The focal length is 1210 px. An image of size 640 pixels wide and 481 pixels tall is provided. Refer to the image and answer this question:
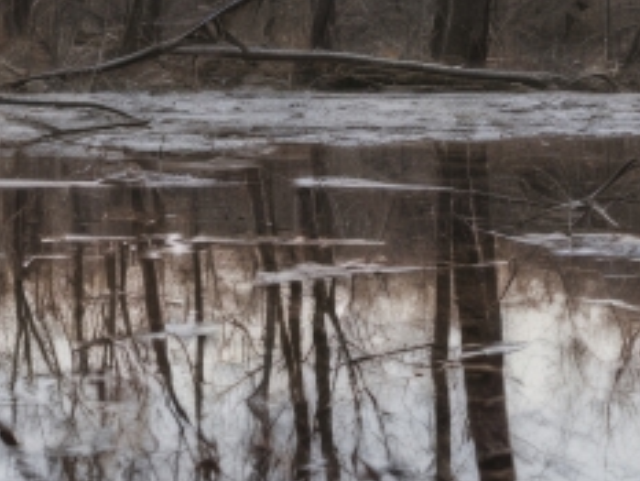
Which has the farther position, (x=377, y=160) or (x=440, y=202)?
(x=377, y=160)

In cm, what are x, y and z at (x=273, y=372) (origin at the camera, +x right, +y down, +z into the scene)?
(-6, 16, 149)

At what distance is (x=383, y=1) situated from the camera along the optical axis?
26483 millimetres

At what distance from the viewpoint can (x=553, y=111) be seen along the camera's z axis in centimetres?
662

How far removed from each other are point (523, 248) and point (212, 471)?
4.37 feet

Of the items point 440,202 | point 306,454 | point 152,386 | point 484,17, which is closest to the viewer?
point 306,454

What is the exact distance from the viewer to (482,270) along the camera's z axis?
2134 mm

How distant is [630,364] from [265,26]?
13855 millimetres

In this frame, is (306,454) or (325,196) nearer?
(306,454)

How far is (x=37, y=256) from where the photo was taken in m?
2.18

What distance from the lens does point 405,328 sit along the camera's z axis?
172cm

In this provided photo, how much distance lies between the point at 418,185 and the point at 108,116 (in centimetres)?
282

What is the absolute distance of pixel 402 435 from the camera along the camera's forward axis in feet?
4.10

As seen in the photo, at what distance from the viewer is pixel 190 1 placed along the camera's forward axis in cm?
2763

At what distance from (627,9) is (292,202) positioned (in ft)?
60.0

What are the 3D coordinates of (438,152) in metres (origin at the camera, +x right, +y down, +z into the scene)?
(0.44, -0.33, 4.50)

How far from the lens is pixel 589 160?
4116 mm

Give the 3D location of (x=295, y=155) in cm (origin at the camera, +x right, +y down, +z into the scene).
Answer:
(-9, -31, 437)

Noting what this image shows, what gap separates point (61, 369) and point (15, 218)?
129cm

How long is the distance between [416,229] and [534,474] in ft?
4.85

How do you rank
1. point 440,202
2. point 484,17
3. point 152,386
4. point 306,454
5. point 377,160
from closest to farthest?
point 306,454 → point 152,386 → point 440,202 → point 377,160 → point 484,17

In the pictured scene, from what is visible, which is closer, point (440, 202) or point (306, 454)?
point (306, 454)

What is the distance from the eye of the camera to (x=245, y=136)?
524 cm
